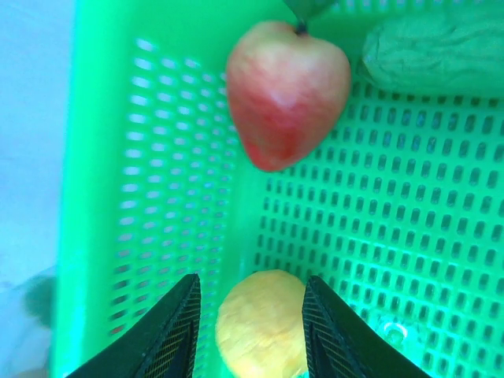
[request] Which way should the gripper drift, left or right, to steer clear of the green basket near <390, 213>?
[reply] Left.
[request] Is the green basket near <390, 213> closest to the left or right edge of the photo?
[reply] Right.
